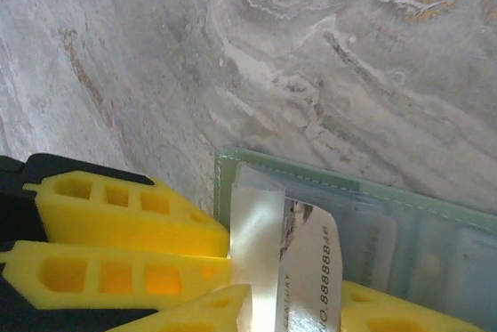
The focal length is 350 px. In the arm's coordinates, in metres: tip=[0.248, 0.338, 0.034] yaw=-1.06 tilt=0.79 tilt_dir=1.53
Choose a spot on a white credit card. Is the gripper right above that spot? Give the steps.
White credit card: pixel (315, 256)
Where the gripper would land: (289, 299)
Error right in the image ≈ 0.012 m
Error up in the image ≈ 0.015 m
Image right, in the arm's axes = (cos(yaw), sin(yaw)) = (cos(-1.06), sin(-1.06)) = (0.489, -0.872)
Image up, in the arm's axes = (-sin(yaw), cos(yaw)) = (0.872, 0.489)
Move = error right × image right + error up × image up = 0.012 × (0.489, -0.872) + 0.015 × (0.872, 0.489) = (0.019, -0.003) m
Goal = tip + move = (0.248, 0.338) + (0.019, -0.003) = (0.267, 0.335) m
Distance to move = √(0.019² + (-0.003)²) = 0.019 m
Lined up (within 0.02 m)? 0.019 < 0.02, so yes
